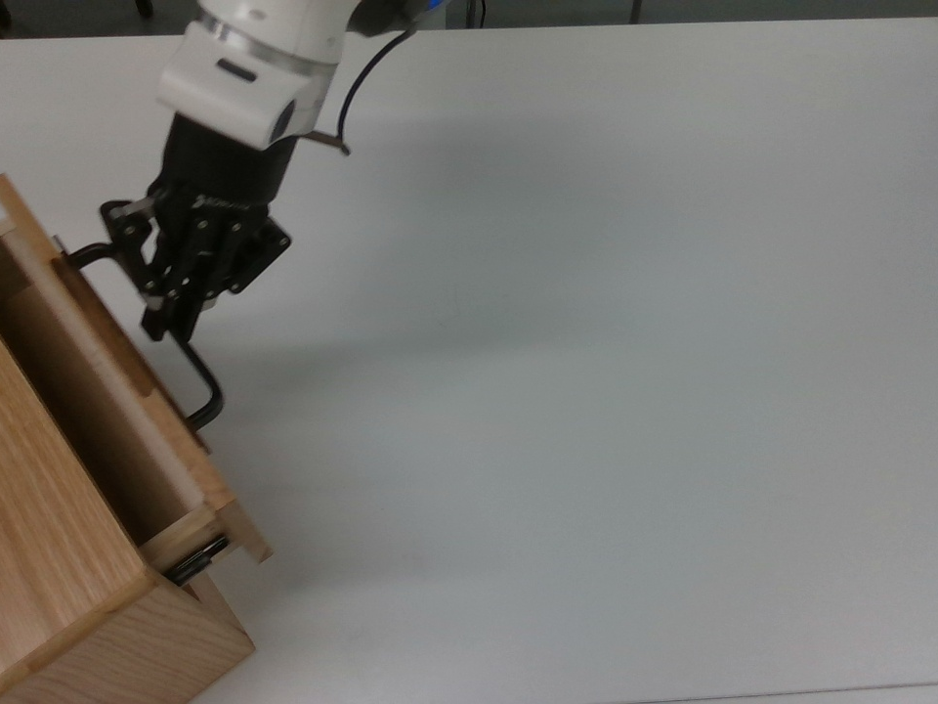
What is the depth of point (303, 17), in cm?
48.6
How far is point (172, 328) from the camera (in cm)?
62.7
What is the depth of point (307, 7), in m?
0.48
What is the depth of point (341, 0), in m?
0.49
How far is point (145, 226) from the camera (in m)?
0.55
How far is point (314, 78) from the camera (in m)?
0.51
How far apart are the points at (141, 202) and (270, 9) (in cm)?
15.0
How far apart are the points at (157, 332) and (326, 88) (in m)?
0.21
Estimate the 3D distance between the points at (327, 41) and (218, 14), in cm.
6.2
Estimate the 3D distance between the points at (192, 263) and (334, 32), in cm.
17.8
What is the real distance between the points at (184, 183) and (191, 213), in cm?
2.7
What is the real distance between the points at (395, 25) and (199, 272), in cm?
22.2
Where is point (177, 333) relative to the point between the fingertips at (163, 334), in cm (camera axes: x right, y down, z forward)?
1.0, -0.1, 0.1
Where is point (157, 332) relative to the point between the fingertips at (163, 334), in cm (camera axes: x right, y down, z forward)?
0.2, -0.1, -1.8
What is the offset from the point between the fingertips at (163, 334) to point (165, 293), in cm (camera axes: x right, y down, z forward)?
1.4, -2.7, -3.8
